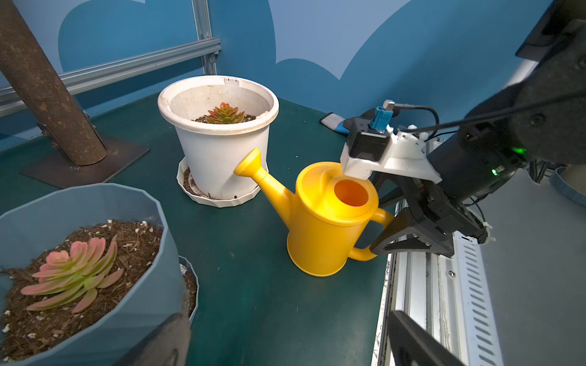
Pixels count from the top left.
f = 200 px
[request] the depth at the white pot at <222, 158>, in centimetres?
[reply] 28.5
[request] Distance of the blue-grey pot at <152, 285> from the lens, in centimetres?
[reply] 15.0
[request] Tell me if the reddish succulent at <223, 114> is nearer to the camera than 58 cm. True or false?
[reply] True.
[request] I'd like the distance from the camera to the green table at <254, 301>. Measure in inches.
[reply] 10.2
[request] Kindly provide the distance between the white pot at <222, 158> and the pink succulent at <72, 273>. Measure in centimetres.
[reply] 18.1
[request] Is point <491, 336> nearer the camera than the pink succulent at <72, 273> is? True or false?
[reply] False.
